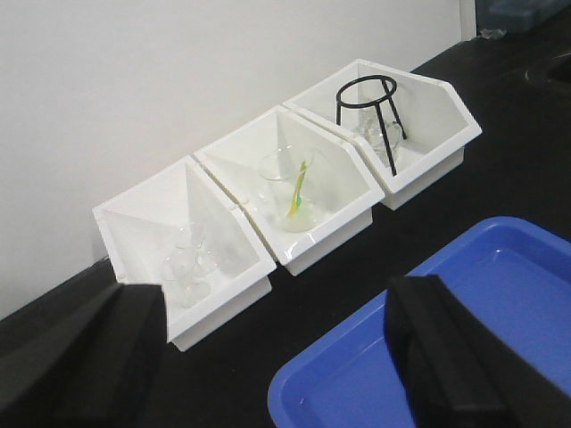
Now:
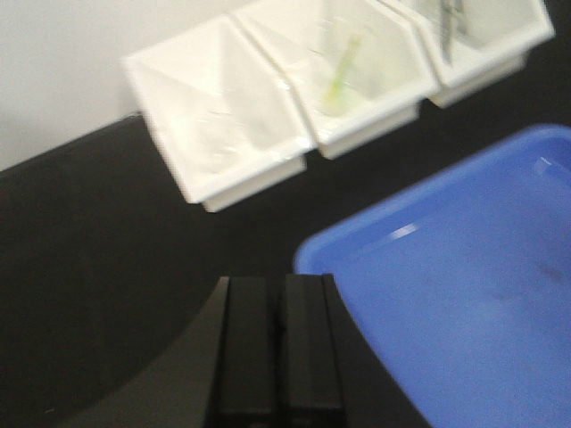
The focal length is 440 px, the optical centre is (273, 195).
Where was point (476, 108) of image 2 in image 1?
[428, 206]
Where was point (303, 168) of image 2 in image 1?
[270, 288]
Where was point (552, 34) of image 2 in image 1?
[484, 129]
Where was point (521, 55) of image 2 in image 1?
[457, 152]
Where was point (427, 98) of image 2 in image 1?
[379, 202]
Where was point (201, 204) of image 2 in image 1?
[172, 343]
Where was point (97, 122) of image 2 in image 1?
[73, 271]
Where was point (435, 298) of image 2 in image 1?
hidden
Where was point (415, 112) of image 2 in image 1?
[371, 217]
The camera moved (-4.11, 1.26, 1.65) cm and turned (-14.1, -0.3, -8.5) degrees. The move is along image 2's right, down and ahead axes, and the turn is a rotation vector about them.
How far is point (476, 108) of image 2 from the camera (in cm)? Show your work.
Match in image 1: (428, 206)
Lens distortion: small
With the camera's turn undone = (428, 206) rotated by (14.1, 0.3, 8.5) degrees = (438, 120)
Disparity in x = 438 - 476 = -38 px
Pixels from centre = 438 - 273 = 165 px
Depth = (focal length * move right - pixels from centre * move ahead) / disparity = (440 * (-4.11) - 165 * 1.65) / (-38) = (-1808.4 - 272.25) / (-38) = -2080.65 / (-38) = 54.8 cm
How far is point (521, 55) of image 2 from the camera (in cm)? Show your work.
Match in image 1: (457, 152)
Lens distortion: small
With the camera's turn undone = (457, 152) rotated by (14.1, 0.3, 8.5) degrees = (482, 68)
Disparity in x = 482 - 521 = -39 px
Pixels from centre = 482 - 273 = 209 px
Depth = (focal length * move right - pixels from centre * move ahead) / disparity = (440 * (-4.11) - 209 * 1.65) / (-39) = (-1808.4 - 344.85) / (-39) = -2153.25 / (-39) = 55.2 cm
